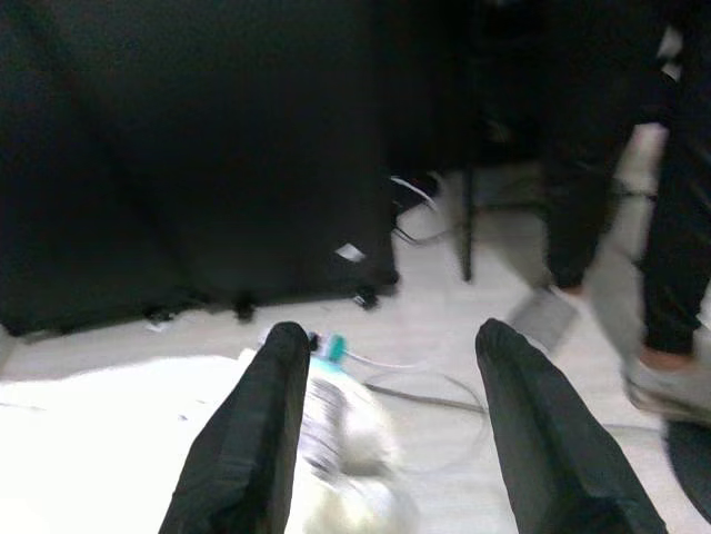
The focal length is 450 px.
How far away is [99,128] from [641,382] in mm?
990

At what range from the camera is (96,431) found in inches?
10.37

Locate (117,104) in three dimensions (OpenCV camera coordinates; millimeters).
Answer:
(-349, -231, 649)

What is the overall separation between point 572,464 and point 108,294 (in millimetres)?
1021

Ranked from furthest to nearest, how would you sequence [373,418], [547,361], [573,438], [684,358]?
1. [684,358]
2. [373,418]
3. [547,361]
4. [573,438]

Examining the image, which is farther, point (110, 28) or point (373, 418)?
point (110, 28)

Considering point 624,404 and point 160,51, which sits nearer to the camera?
point 160,51

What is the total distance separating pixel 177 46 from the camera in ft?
1.963

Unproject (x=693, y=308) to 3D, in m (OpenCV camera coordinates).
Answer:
(0.512, 0.067, 0.694)

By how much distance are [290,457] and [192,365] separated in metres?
0.281

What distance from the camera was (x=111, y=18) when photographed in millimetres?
572

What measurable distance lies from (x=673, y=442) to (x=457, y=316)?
0.427 m

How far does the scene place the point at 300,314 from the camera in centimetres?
101.3

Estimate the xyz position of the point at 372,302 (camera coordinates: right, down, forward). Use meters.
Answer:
(0.028, 0.079, 0.988)

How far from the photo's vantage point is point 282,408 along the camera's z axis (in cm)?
7.4

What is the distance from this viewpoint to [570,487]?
0.063 m

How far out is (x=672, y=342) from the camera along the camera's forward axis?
740 millimetres

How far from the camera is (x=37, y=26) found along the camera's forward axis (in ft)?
1.883

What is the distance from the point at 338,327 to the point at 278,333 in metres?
0.893

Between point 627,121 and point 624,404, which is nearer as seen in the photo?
point 627,121

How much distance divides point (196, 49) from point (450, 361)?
0.694 metres

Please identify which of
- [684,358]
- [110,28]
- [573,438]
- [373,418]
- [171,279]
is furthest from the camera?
[171,279]

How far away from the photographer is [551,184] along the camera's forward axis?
28.93 inches
